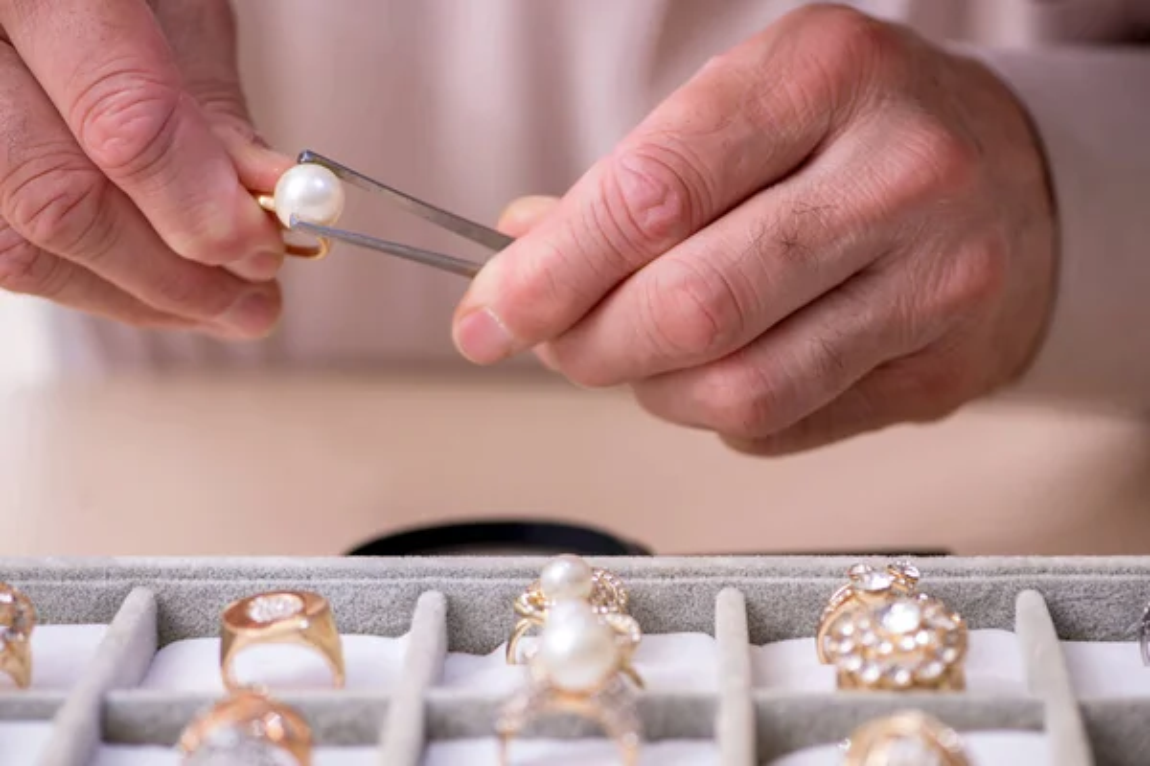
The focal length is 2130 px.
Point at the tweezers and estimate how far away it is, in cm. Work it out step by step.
Pixel: (411, 207)
Edges: (298, 163), (497, 251)
Apparent size = √((497 - 298)² + (251 - 163)²) = 218 px
Real size ≈ 4.5 cm
Depth = focal length · real size / apparent size = 2130 · 4.5 / 218 = 44.0 cm
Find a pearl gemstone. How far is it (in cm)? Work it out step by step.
Pixel: (575, 648)
Edges: (566, 602), (587, 690)
Apparent size = √((587 - 566)² + (690 - 602)²) = 90 px
Real size ≈ 1.4 cm
Depth = focal length · real size / apparent size = 2130 · 1.4 / 90 = 33.1 cm
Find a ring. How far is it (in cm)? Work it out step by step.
Pixel: (897, 646)
Edges: (823, 646), (965, 646)
Apparent size = 965 - 823 = 142 px
Real size ≈ 2.3 cm
Depth = focal length · real size / apparent size = 2130 · 2.3 / 142 = 34.5 cm
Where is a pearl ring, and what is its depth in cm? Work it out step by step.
Pixel: (566, 588)
Edges: (512, 630), (614, 575)
Apparent size = √((614 - 512)² + (630 - 575)²) = 116 px
Real size ≈ 2.0 cm
Depth = focal length · real size / apparent size = 2130 · 2.0 / 116 = 36.7 cm
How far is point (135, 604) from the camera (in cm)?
36.5
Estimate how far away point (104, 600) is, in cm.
37.4
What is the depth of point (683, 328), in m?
0.432
